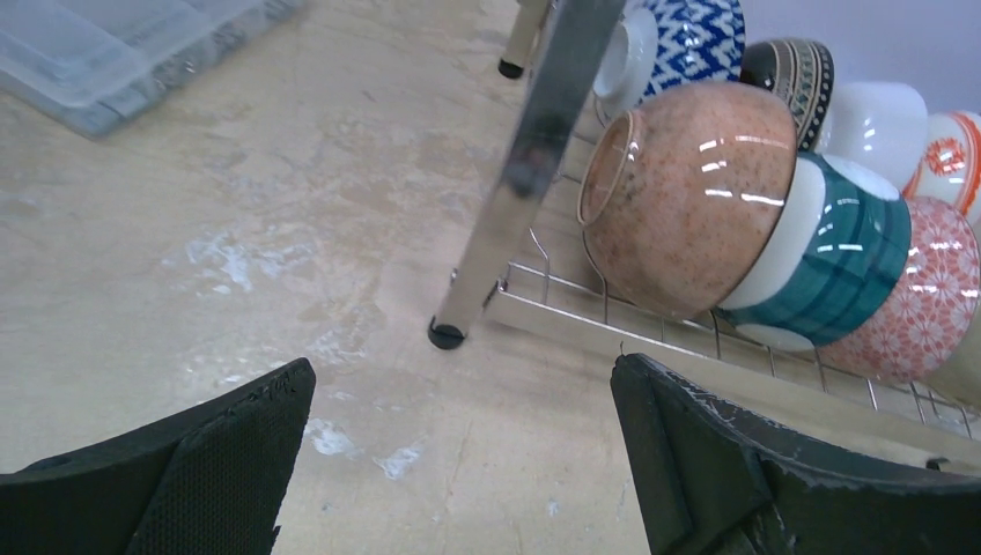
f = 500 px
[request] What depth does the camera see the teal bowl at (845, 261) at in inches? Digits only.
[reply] 9.4
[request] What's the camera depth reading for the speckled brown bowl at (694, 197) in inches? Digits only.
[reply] 8.5
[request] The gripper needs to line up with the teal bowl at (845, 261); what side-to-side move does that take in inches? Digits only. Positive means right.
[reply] 7.0
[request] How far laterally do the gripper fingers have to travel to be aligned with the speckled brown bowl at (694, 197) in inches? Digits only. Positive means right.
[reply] 3.7
